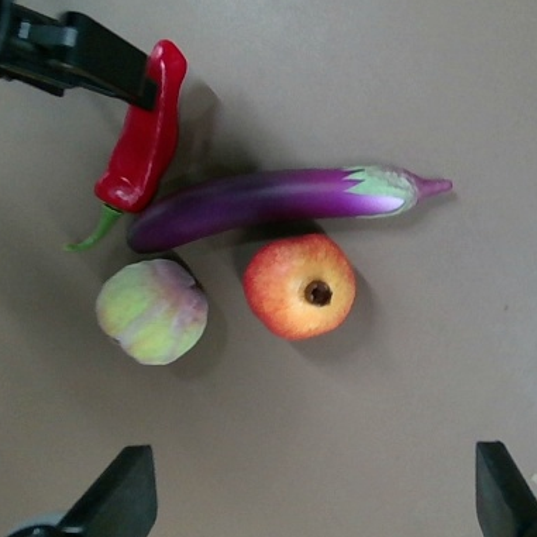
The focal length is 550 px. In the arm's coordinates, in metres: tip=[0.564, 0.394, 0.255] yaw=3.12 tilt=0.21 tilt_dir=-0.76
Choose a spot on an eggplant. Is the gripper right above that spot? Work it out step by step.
Eggplant: pixel (264, 198)
Going straight down, the gripper lands at: (386, 342)
Gap right in the picture ≈ -0.084 m
Gap up in the picture ≈ 0.108 m
Picture right, in the arm's axes = (cos(yaw), sin(yaw)) = (cos(3.12), sin(3.12)) = (-1.000, 0.022)
Picture up, in the arm's axes = (-sin(yaw), cos(yaw)) = (-0.022, -1.000)
Move = gap right · picture right + gap up · picture up = -0.084 · (-1.000, 0.022) + 0.108 · (-0.022, -1.000) = (0.082, -0.110) m
New position = tip + move = (0.564, 0.394) + (0.082, -0.110) = (0.646, 0.284) m
Distance to move = √(0.082² + (-0.110)²) = 0.137 m
Lined up (within 0.02 m)? 0.137 ≥ 0.02, so no
